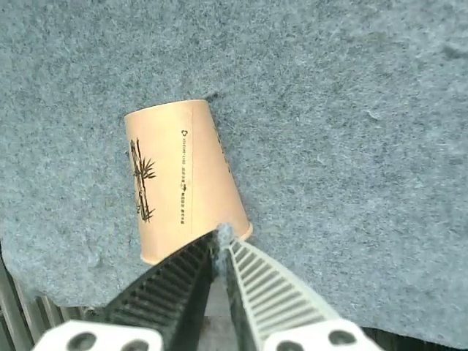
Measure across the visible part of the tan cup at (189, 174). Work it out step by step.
Actual span ≈ 5.7 cm
Edge pixels: (135, 190), (227, 164)
Apparent span = √((227 − 135)² + (190 − 164)²) = 96 px
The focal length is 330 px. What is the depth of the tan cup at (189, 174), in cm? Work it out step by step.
Distance = focal length × actual span ÷ apparent span = 330 × 5.7 ÷ 96 = 19.6 cm
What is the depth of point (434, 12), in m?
0.165
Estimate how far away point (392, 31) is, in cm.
17.5
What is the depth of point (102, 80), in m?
0.251
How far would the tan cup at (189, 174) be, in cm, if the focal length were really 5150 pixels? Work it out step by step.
Distance = focal length × actual span ÷ apparent span = 5150 × 5.7 ÷ 96 = 305.8 cm
